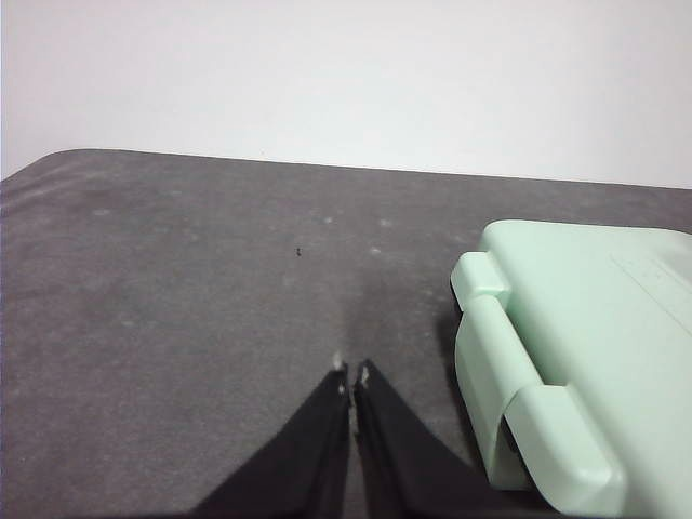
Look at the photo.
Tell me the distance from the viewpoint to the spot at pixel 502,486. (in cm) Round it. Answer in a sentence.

The range from the camera to the spot at pixel 502,486 is 25 cm.

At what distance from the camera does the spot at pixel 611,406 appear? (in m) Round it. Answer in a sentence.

From where the picture was taken, the spot at pixel 611,406 is about 0.19 m away.

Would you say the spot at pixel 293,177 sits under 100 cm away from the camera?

yes

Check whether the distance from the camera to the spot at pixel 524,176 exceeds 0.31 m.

yes

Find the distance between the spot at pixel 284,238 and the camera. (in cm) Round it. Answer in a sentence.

The spot at pixel 284,238 sits 49 cm from the camera.

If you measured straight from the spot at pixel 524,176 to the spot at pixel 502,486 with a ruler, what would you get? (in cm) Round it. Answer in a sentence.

The spot at pixel 524,176 and the spot at pixel 502,486 are 57 cm apart.

